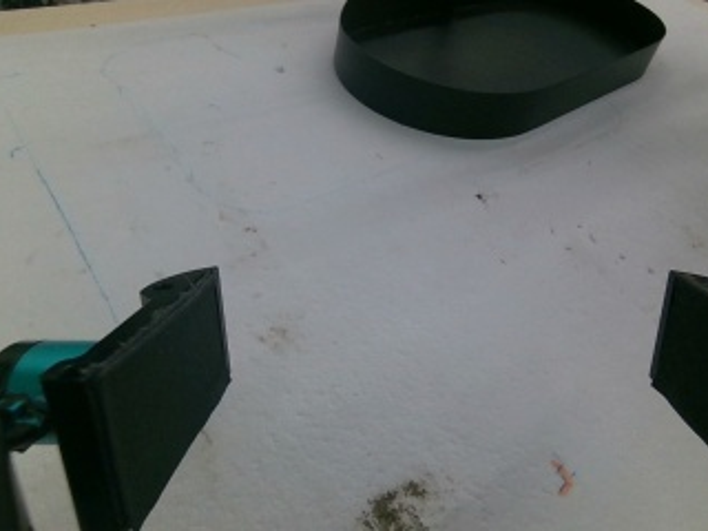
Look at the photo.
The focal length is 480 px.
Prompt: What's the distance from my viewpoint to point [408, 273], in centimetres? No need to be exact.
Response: Around 20 cm.

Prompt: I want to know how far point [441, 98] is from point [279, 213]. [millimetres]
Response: Looks like 114 mm.

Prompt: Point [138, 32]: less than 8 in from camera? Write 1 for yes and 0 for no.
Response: 0

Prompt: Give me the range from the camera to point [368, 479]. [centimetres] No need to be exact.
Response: The depth is 15 cm.

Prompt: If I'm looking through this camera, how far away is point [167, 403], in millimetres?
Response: Looks like 73 mm.

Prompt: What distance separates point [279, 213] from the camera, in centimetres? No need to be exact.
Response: About 22 cm from the camera.

